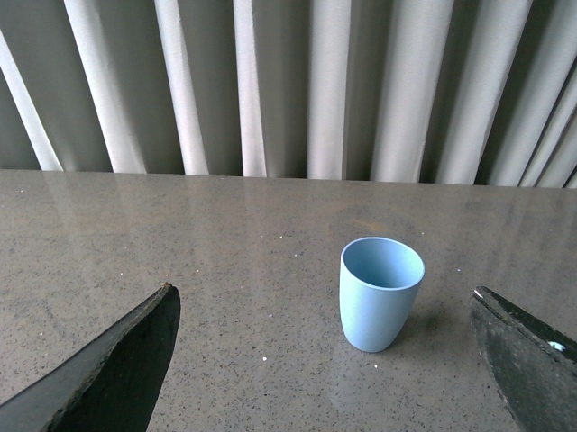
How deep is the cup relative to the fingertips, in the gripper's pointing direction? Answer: 228 millimeters from the fingertips.
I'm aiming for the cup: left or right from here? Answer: For the cup, it's right.
